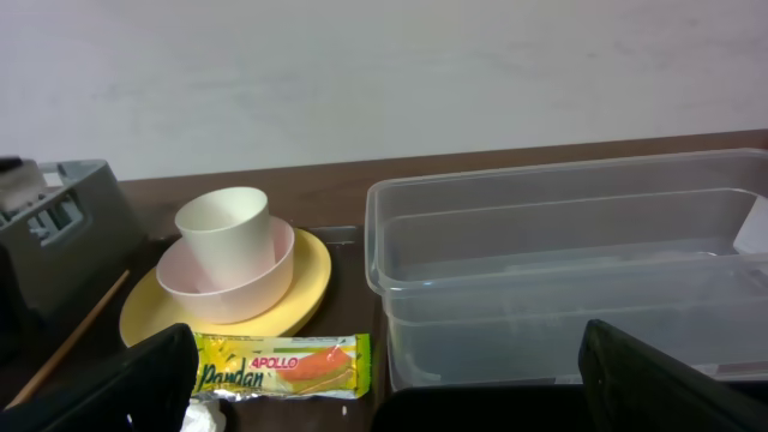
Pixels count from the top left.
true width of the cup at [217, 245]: 6.6 centimetres.
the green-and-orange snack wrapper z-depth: 26.9 centimetres.
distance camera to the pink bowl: 31.3 centimetres.
